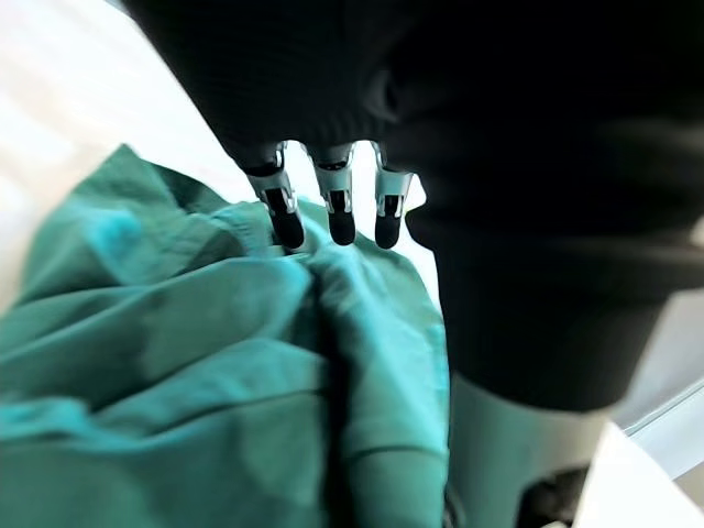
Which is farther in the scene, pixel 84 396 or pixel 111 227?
pixel 111 227

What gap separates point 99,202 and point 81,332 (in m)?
0.100

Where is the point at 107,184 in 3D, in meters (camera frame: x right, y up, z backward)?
(-0.158, 0.056, -0.208)

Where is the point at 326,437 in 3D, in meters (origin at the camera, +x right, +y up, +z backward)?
(-0.014, -0.066, -0.135)

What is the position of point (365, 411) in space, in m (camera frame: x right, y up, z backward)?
(0.002, -0.057, -0.137)

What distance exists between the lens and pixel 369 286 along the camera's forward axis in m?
0.198

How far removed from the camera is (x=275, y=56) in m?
0.065

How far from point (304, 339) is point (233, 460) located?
5.6 centimetres

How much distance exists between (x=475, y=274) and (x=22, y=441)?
152 mm

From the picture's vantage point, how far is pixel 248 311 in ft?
0.520

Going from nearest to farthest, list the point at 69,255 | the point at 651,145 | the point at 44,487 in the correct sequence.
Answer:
the point at 651,145
the point at 44,487
the point at 69,255

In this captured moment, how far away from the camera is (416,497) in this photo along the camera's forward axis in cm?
12.3

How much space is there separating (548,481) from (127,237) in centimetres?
21.6

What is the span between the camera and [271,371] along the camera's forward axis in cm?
14.1

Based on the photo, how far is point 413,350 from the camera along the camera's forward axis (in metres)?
0.189

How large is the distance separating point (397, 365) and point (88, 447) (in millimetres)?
118

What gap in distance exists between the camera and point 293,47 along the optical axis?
0.063 metres

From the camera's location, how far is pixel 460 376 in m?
0.081

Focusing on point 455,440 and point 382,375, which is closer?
point 455,440

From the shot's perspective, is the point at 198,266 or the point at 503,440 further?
the point at 198,266

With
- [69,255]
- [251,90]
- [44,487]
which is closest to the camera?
[251,90]

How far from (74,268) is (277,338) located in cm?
10.4

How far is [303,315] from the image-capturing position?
0.549ft
